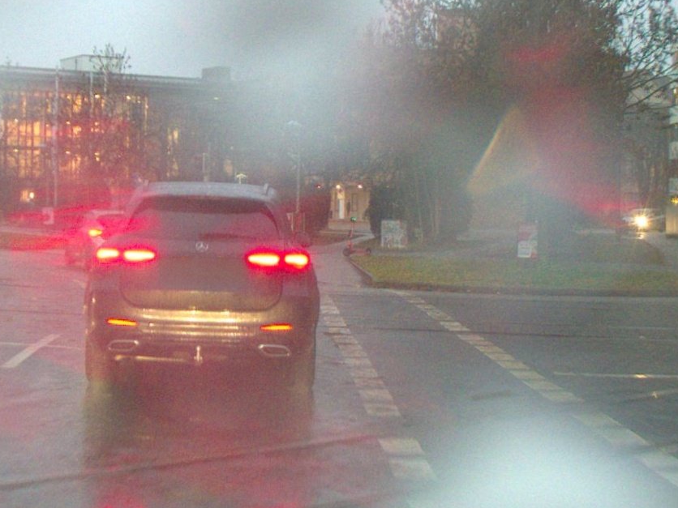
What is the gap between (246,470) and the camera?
949 cm

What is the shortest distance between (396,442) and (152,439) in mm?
1888

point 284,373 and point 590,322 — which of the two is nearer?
point 284,373

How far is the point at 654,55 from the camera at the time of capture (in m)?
31.8

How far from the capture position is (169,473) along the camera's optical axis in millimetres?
9400

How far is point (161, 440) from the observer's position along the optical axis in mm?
9448

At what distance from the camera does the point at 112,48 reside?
5402 centimetres

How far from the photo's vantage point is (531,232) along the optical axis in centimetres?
3405

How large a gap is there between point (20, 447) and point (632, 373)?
5.71 meters

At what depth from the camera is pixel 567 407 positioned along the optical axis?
32.4 ft

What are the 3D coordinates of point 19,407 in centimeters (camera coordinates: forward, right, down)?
(923, -228, 105)

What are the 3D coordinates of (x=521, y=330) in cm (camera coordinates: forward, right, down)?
(1639, 222, 89)

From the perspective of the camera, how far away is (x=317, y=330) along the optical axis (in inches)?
379

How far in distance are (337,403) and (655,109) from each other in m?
23.1

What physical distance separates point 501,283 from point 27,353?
18741 mm

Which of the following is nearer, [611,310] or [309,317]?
[309,317]

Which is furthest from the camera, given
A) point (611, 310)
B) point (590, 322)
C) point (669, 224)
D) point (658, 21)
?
point (669, 224)

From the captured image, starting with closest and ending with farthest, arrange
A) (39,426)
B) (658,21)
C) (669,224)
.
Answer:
(39,426) → (658,21) → (669,224)

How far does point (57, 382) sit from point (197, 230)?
1453mm

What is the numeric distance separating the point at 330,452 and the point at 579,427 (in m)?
1.76

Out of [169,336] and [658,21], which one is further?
[658,21]

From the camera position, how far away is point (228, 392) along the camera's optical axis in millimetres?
9560

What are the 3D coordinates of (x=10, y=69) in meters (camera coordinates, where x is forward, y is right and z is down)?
(64.44, -16.51, -8.85)
